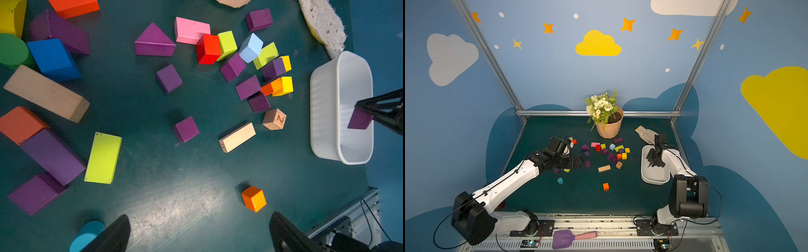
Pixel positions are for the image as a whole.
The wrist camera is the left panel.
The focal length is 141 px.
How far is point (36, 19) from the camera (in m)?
0.158
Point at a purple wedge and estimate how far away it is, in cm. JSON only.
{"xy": [154, 41], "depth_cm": 19.4}
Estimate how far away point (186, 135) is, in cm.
21.0
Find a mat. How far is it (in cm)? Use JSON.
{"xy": [174, 196], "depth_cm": 23.0}
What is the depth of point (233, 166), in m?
0.275
